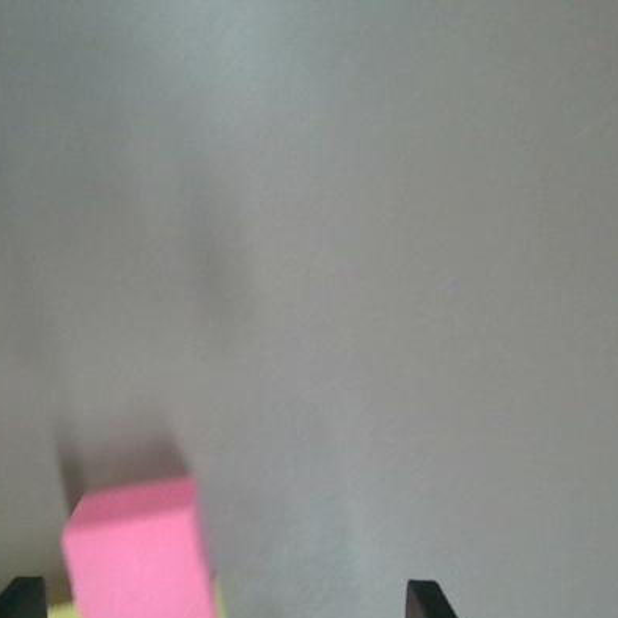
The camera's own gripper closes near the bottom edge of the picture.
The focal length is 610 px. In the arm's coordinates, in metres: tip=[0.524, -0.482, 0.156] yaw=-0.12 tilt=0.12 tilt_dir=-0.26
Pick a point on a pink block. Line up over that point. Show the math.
Pink block: at (136, 557)
Where the gripper would land: (210, 469)
Error right in the picture: about -0.034 m
Error up in the picture: about -0.023 m
Picture right, in the arm's axes = (cos(yaw), sin(yaw)) = (cos(-0.12), sin(-0.12)) = (0.993, -0.120)
Picture up, in the arm's axes = (-sin(yaw), cos(yaw)) = (0.120, 0.993)
Move = error right * picture right + error up * picture up = -0.034 * (0.993, -0.120) + (-0.023) * (0.120, 0.993) = (-0.037, -0.019) m
Target = tip + move = (0.524, -0.482) + (-0.037, -0.019) = (0.487, -0.501) m
Length of the move = sqrt((-0.037)^2 + (-0.019)^2) = 0.042 m
Already lined up (within 0.02 m)? 0.042 >= 0.02, so no
